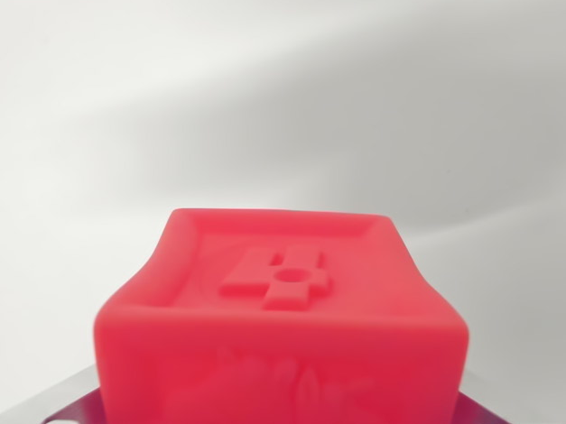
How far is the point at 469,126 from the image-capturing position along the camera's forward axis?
0.192 m

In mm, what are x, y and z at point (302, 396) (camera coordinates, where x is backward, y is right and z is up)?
(-75, 3, -30)

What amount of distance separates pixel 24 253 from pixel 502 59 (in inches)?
8.78

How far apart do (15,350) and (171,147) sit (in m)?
0.130

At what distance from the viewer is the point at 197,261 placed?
92mm

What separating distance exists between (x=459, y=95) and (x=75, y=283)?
0.625 feet

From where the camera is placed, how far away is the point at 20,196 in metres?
0.205

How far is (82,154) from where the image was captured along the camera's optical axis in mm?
199

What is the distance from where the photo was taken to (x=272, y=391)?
0.245ft

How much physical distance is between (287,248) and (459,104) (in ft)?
0.419

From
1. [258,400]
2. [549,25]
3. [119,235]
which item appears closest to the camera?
[258,400]

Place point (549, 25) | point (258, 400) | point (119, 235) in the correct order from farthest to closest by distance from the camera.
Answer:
1. point (119, 235)
2. point (549, 25)
3. point (258, 400)

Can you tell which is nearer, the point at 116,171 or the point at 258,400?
the point at 258,400

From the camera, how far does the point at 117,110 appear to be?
0.193m

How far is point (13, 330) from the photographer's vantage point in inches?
8.81

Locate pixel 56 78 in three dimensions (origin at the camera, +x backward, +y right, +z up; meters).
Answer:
(-0.190, -0.093, 0.055)

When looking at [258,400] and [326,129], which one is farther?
[326,129]

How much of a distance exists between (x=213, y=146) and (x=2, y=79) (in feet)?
0.295

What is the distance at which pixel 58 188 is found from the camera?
0.203 metres

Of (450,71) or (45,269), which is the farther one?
(45,269)

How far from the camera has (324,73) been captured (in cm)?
18.7

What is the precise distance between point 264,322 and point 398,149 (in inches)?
5.61

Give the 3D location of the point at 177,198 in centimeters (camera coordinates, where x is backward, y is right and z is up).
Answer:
(-20.3, -4.7, 0.6)
